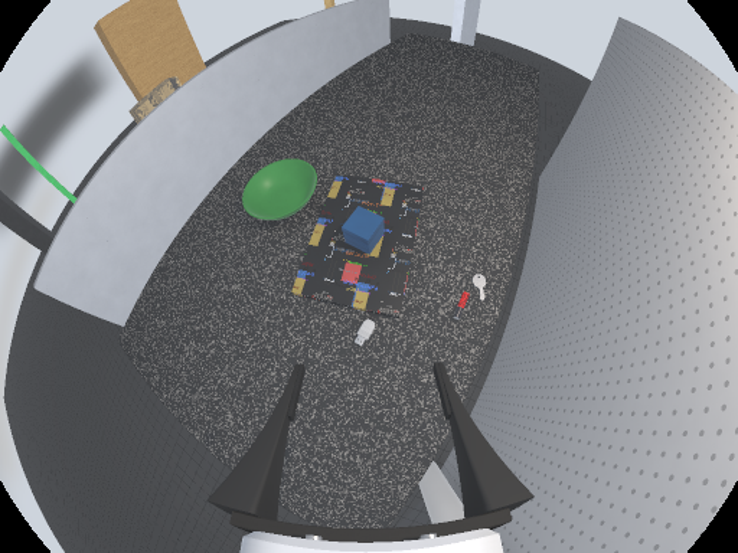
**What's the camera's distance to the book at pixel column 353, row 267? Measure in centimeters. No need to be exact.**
around 41 centimetres

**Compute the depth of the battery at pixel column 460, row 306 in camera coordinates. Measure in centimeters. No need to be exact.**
around 38 centimetres

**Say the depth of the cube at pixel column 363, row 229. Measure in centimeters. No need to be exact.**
around 38 centimetres

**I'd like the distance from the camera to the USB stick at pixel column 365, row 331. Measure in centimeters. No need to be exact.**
around 37 centimetres

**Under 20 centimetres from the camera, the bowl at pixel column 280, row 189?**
no

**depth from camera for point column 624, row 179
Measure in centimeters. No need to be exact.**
around 40 centimetres

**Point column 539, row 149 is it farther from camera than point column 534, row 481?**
yes

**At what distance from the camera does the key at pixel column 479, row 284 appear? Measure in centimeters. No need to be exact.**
around 39 centimetres

